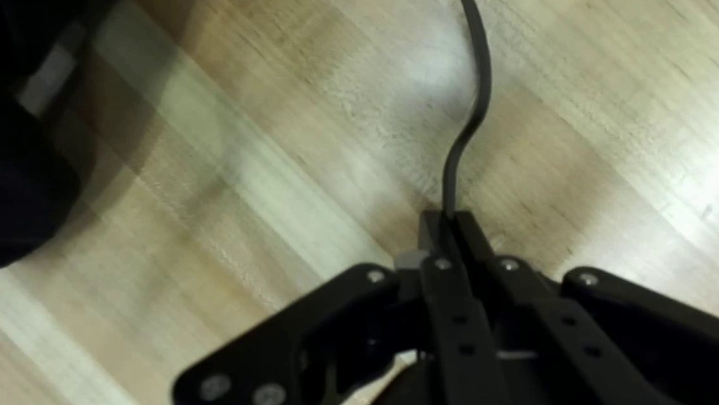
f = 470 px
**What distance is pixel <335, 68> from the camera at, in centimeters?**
17.2 centimeters

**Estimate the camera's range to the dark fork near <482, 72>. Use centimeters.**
16.3 centimeters

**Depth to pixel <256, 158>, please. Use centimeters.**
18.4 centimeters

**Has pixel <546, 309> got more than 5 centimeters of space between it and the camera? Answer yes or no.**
Yes

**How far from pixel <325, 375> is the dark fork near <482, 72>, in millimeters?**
115 millimeters

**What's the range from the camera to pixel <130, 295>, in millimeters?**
206 millimeters

